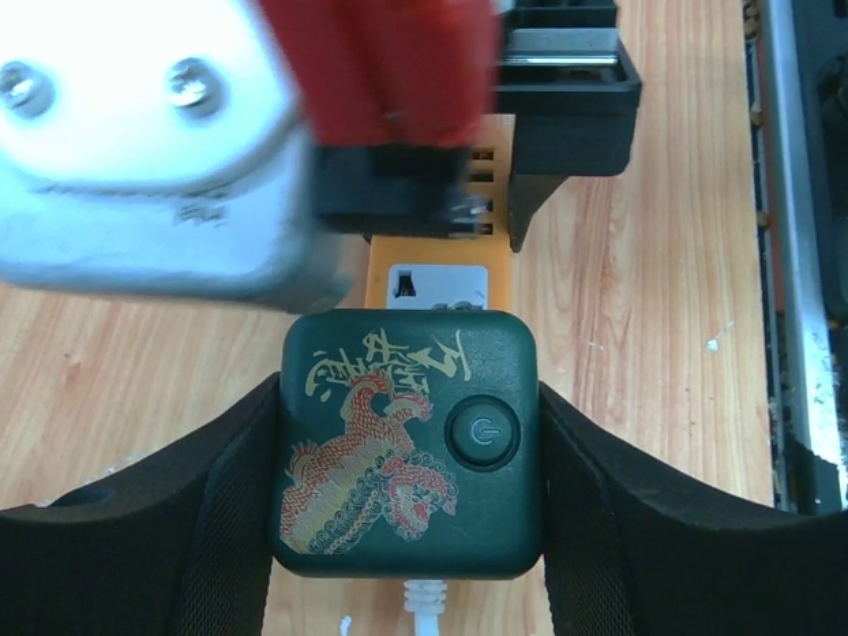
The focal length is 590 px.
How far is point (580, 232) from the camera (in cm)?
24.0
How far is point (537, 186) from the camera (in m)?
0.159
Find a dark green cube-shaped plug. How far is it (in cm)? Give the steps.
Position in the image: (408, 489)
Edges: (405, 576), (408, 311)
Size in pixels = √((408 - 405)² + (576 - 311)²) = 265 px
Physical size ≈ 5.1 cm
Depth = focal length × physical size / size in pixels = 590 × 5.1 / 265 = 11.4 cm
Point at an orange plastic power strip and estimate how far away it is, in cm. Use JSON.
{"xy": [484, 250], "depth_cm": 20.6}
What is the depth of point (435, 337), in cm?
12.0
